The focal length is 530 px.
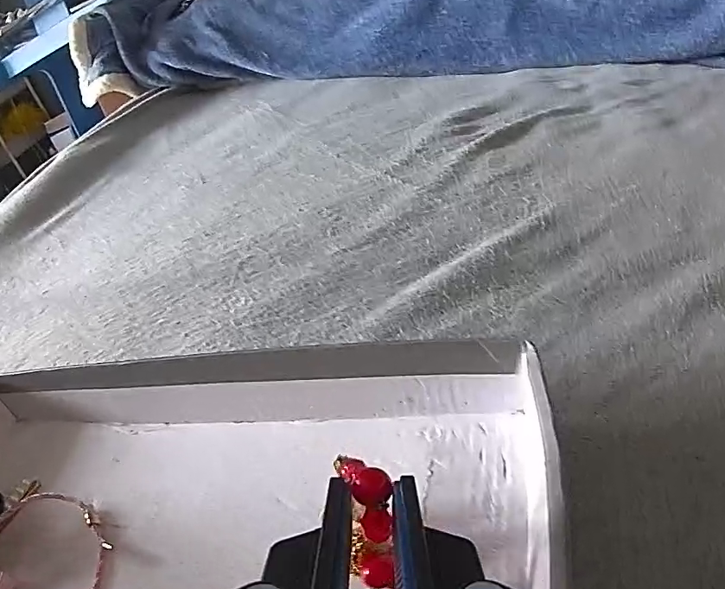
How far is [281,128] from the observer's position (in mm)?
551

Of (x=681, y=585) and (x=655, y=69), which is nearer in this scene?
(x=681, y=585)

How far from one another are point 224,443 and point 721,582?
19.1cm

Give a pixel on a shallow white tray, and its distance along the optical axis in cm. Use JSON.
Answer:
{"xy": [244, 376], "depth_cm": 19.8}

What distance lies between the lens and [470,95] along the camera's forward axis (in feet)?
1.736

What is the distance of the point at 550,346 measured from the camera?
8.45 inches

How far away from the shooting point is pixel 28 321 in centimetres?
36.7

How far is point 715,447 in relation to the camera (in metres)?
0.151

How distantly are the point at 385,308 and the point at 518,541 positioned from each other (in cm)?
14.1

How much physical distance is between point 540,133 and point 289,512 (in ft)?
1.095

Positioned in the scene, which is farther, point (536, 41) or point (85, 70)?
point (85, 70)

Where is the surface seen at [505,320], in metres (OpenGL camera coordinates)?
(0.065, -0.011, -0.235)

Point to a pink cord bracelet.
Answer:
(63, 561)

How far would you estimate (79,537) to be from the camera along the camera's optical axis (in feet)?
0.606

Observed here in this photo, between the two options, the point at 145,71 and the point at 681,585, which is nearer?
the point at 681,585

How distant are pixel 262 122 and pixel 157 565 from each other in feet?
1.720

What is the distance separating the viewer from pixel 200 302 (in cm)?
31.2

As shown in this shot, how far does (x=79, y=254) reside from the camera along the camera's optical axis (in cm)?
43.7

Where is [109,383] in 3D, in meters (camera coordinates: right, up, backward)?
(-0.115, -0.038, -0.220)
